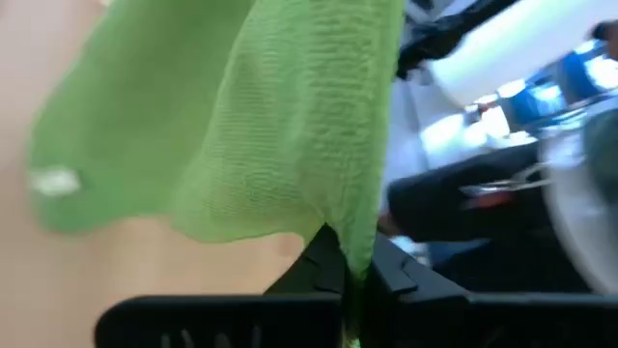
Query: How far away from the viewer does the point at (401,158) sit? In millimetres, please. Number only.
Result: 2316
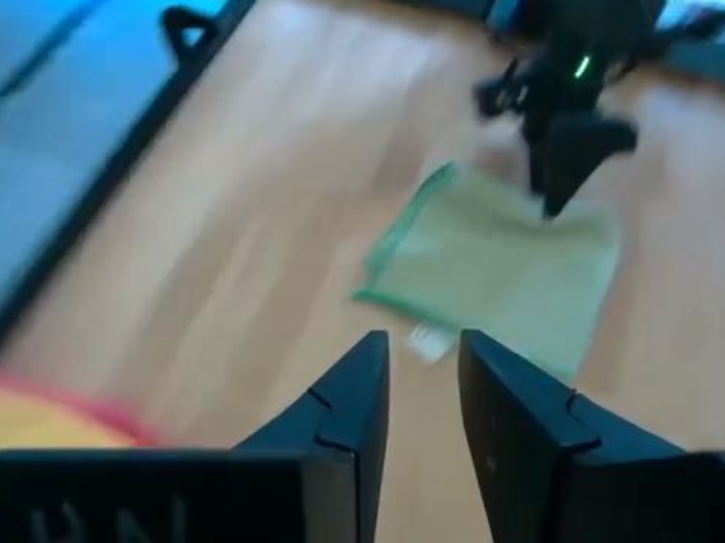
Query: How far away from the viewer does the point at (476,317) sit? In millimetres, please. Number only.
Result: 452
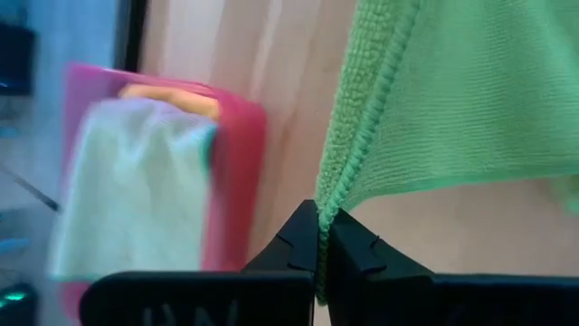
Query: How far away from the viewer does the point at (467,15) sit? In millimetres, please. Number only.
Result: 151
